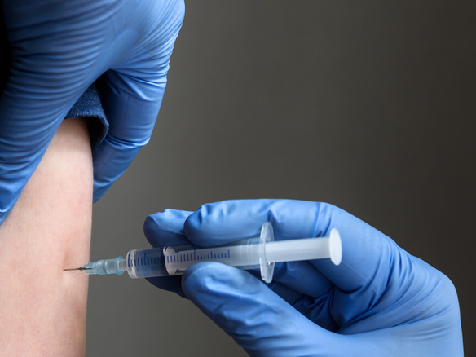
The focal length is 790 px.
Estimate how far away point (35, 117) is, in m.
0.28
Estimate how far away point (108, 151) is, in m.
0.36
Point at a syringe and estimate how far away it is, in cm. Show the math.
Location: (222, 253)
Edges: (73, 268), (340, 246)
Apparent span = √((340 - 73)² + (268 - 246)²) = 268 px
Real span ≈ 9.8 cm
Depth = focal length · real span / apparent span = 790 · 9.8 / 268 = 28.9 cm
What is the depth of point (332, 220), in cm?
30.3
